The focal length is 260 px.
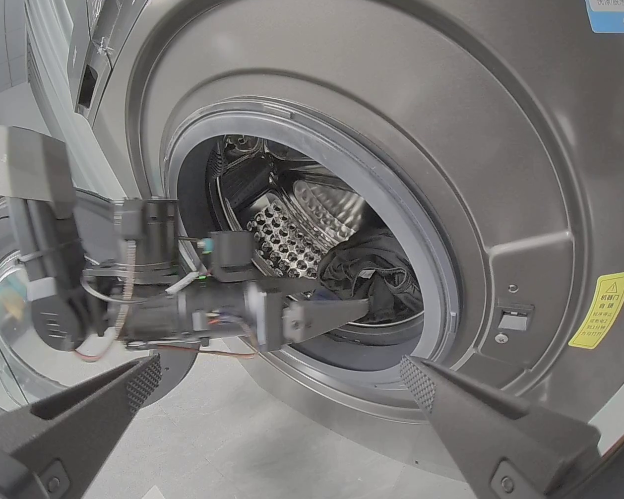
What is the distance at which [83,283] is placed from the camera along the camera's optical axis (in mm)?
161

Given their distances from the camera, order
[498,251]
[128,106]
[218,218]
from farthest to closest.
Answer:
[218,218] → [128,106] → [498,251]

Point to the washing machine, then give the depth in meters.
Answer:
(394, 46), 0.085 meters

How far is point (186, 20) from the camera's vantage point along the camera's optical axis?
0.114 meters

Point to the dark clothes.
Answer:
[379, 275]

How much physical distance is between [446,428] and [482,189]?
98 millimetres

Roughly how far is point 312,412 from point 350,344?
0.950 ft

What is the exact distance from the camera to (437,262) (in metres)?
0.140

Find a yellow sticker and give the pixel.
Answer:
[602,311]

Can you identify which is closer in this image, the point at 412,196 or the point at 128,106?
the point at 412,196

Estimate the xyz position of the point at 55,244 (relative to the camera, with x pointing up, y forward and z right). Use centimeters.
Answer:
(-0.1, 13.7, -19.2)

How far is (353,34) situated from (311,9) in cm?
2.4

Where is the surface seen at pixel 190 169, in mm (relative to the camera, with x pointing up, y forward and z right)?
(85, 245, -128)

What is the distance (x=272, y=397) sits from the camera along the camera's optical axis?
2.109 ft

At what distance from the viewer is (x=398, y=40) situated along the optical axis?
0.082 m

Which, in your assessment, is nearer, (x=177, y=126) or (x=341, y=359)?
(x=177, y=126)

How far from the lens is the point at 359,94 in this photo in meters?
0.109

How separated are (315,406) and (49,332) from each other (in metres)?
0.454

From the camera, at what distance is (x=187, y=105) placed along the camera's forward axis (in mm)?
173

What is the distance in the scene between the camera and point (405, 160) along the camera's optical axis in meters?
0.120
